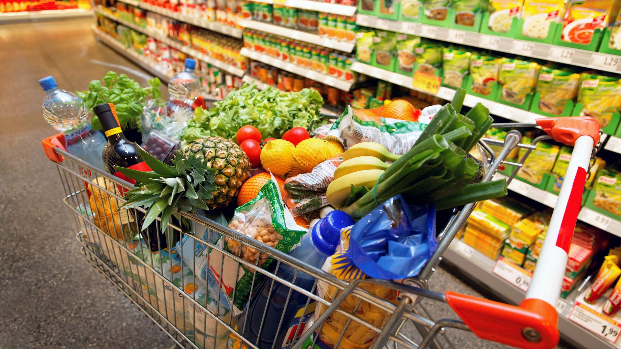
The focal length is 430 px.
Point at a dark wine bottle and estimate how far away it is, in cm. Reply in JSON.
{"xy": [126, 159], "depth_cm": 83.5}
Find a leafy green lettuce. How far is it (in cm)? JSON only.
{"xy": [256, 114], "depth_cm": 102.5}
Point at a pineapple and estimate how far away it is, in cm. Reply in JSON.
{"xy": [189, 180], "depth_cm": 65.7}
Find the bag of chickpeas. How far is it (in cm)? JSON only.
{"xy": [260, 229], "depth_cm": 65.7}
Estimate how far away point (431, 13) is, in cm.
146.5
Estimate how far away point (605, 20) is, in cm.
108.1
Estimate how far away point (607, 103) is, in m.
1.126
